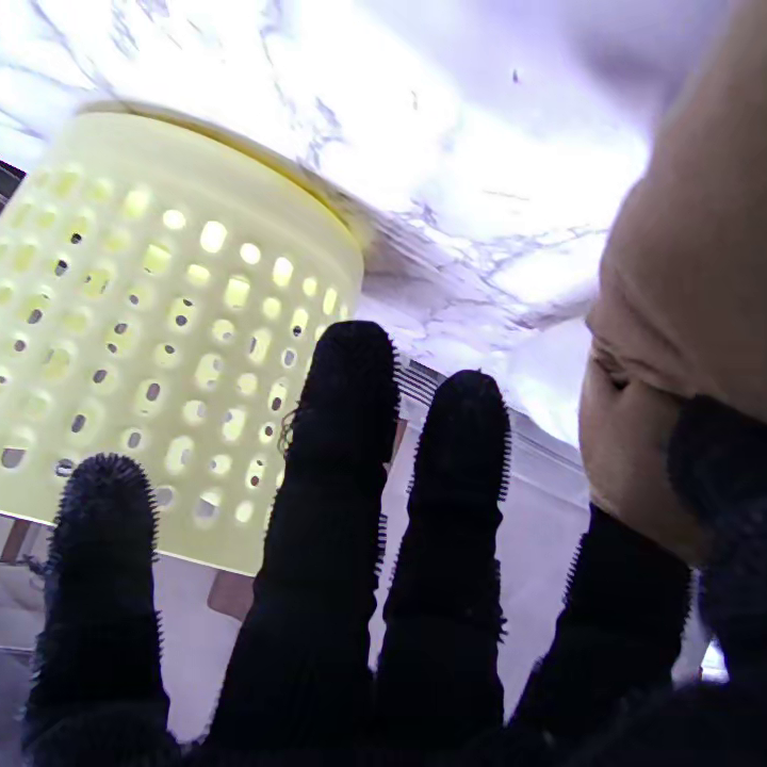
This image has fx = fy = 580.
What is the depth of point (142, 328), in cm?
22.9
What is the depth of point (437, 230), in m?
0.275
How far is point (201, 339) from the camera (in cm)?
23.7
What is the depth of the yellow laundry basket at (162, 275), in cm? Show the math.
Physical span: about 16.6 cm
Opposite edges: (47, 521), (190, 130)
Span in pixels = sqrt((190 - 47)^2 + (521 - 130)^2) = 416 px
Distance = focal length * physical span / span in pixels = 580 * 16.6 / 416 = 23.1 cm
